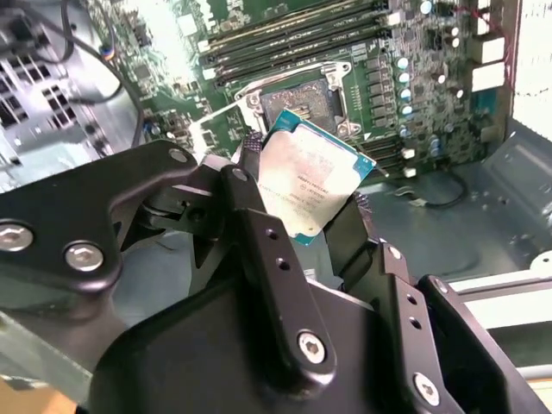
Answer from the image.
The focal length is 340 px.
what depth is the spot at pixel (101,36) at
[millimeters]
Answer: Roughly 281mm.
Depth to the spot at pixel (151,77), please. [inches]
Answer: Depth: 11.7in.
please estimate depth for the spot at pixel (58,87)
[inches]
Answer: About 12.2in.
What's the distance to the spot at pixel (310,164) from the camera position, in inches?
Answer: Somewhere near 5.4in.
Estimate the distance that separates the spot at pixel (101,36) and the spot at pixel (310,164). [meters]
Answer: I get 0.247m.
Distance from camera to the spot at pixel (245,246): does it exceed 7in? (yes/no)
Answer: no
